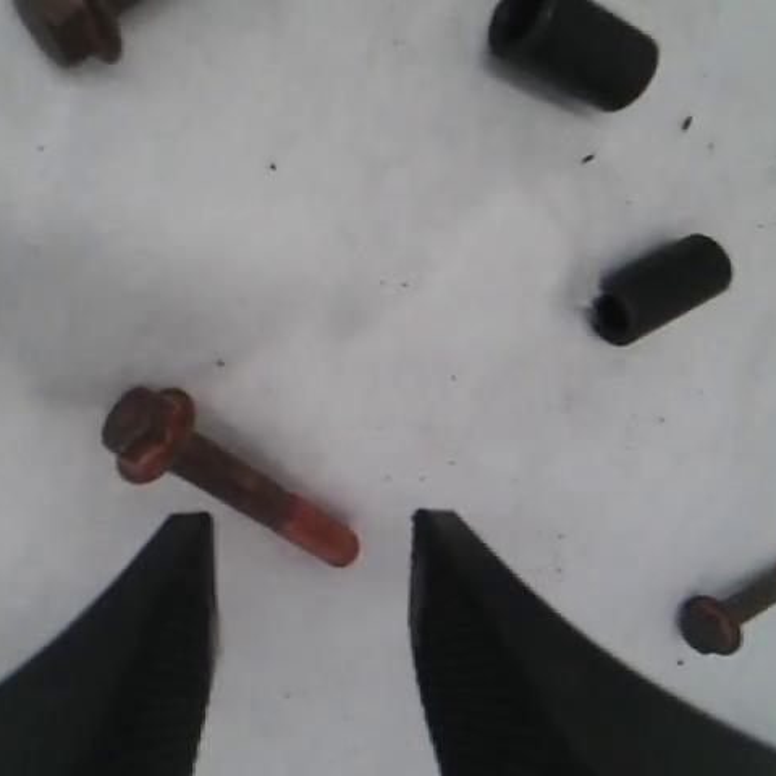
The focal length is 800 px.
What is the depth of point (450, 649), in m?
0.096
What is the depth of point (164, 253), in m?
0.159
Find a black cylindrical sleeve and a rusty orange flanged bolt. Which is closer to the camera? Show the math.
Black cylindrical sleeve: pixel (658, 290), depth ≈ 20.1 cm
Rusty orange flanged bolt: pixel (225, 479), depth ≈ 17.2 cm
Compare the depths: 17.2 < 20.1
Closer: rusty orange flanged bolt
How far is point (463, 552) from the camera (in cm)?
10.0
